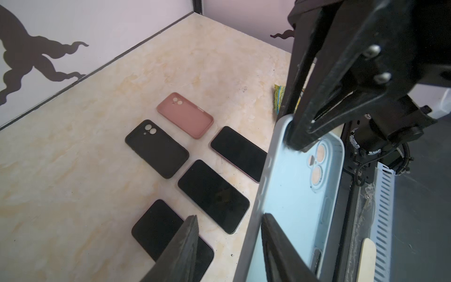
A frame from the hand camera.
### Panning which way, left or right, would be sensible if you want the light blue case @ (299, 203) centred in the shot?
right

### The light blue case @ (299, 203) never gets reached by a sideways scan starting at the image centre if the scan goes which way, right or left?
left

